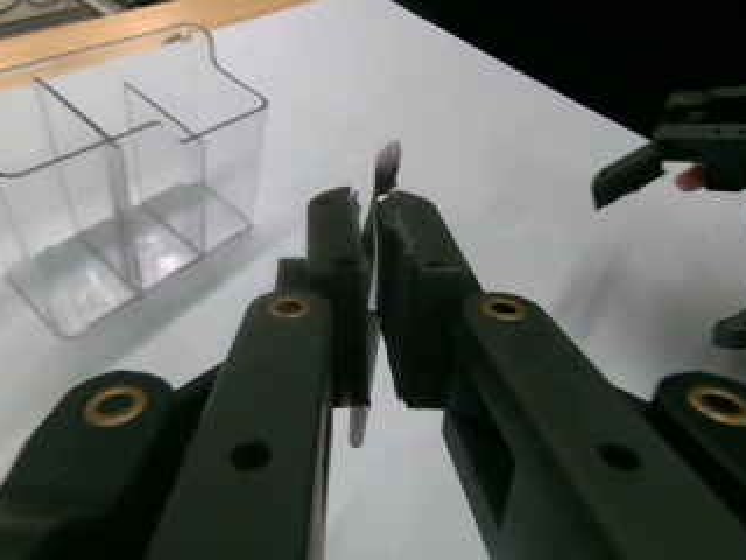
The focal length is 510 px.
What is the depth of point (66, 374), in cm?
23.2
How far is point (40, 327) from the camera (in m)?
0.245
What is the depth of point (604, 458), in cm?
5.5
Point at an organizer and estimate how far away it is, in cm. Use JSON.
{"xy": [103, 138], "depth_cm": 19.3}
